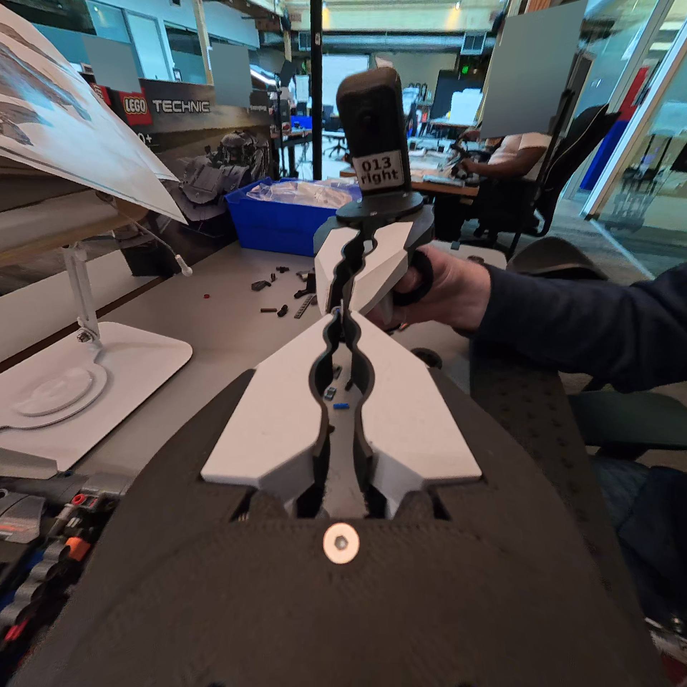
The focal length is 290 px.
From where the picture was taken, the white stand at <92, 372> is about 316 millimetres away.
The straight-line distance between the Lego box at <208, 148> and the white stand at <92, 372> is 422 millimetres.
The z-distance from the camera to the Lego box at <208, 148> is 507 millimetres.
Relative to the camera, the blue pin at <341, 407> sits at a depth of 303 millimetres.
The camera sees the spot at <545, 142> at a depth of 1473 millimetres.
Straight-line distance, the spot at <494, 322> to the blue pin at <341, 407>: 185 millimetres.
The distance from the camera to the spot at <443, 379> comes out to 90 millimetres.
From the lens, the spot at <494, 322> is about 307 millimetres away.
